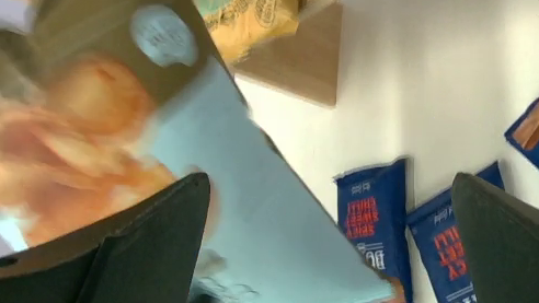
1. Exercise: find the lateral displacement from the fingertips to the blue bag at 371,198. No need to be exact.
5 centimeters to the right
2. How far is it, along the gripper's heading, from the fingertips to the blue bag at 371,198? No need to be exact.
approx. 21 centimeters
